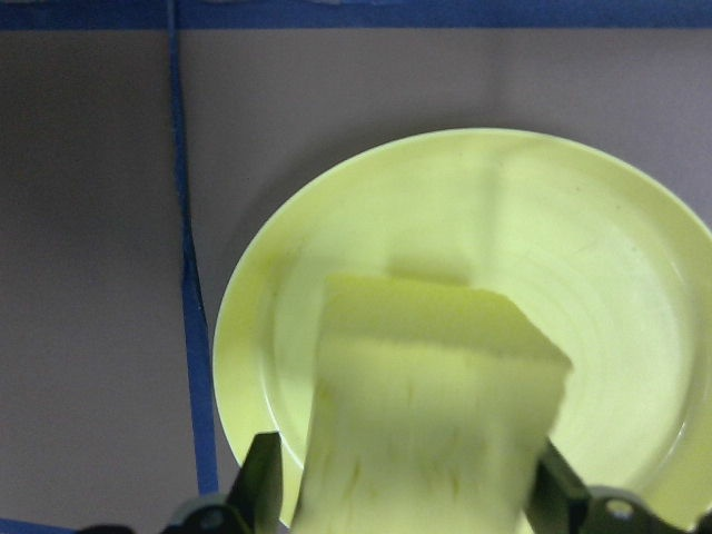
Query: What's the spatial distance between the yellow plate @ (623, 255) and the yellow block @ (429, 412) (centimetres)?
Result: Around 10 centimeters.
Query: Camera-to-yellow block @ (429, 412) range (centimetres)?
Result: Around 13 centimeters.
Query: From the camera's point of view, is the point at (63, 107) more than 10 centimeters away?
Result: Yes.
Query: Could you check which is nearer to the camera, the point at (393, 448) or the point at (416, 292)?
Result: The point at (393, 448).
Query: Could you tell me how far apart the point at (219, 234) and the point at (63, 107) really are (centimetres)?
Result: Around 8 centimeters.
Query: How far does the point at (484, 231) sit from the point at (52, 52) (centimetres)?
Result: Around 17 centimeters.
